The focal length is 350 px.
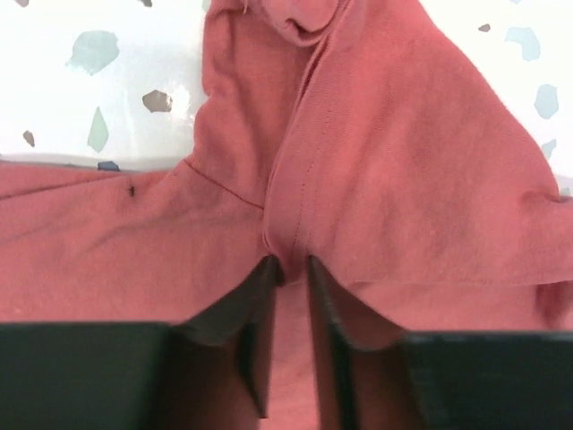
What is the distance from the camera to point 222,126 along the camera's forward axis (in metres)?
0.13

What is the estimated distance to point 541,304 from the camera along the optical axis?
0.17 metres

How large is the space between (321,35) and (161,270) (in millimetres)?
107

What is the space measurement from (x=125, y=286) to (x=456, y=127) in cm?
14.6

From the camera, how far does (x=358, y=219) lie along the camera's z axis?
0.15 metres

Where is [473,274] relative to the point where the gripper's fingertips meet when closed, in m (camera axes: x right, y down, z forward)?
(0.079, 0.005, 0.002)

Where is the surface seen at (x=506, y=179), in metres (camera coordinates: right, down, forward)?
(0.088, -0.017, 0.144)

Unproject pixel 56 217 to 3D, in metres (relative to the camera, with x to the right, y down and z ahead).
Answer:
(-0.087, -0.001, 0.128)

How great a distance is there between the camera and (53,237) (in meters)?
0.13

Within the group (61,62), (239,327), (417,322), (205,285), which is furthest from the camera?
(417,322)

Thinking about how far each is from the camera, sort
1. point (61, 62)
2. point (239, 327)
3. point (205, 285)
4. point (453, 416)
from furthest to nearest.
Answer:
point (205, 285) > point (61, 62) > point (239, 327) > point (453, 416)

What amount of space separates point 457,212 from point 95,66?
0.15 metres

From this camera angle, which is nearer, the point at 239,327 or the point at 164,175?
the point at 239,327

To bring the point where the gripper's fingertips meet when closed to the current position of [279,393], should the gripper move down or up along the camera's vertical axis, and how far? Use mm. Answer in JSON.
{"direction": "down", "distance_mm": 67}

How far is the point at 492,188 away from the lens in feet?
0.47

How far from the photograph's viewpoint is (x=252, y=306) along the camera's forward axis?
8.9 centimetres

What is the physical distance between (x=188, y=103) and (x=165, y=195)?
35 millimetres

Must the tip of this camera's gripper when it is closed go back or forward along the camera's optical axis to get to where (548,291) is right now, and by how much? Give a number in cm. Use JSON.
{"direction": "forward", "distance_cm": 2.1}

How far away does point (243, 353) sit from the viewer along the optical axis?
0.05 meters

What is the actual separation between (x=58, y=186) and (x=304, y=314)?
111 millimetres

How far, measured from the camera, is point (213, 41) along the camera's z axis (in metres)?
0.12

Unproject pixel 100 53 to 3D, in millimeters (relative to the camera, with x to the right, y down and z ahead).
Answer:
(-66, -57, 119)

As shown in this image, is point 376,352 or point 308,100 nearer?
point 376,352

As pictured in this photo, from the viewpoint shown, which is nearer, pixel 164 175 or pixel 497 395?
pixel 497 395

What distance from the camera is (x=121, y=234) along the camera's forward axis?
0.14 metres

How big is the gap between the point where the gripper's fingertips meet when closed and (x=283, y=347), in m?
0.04
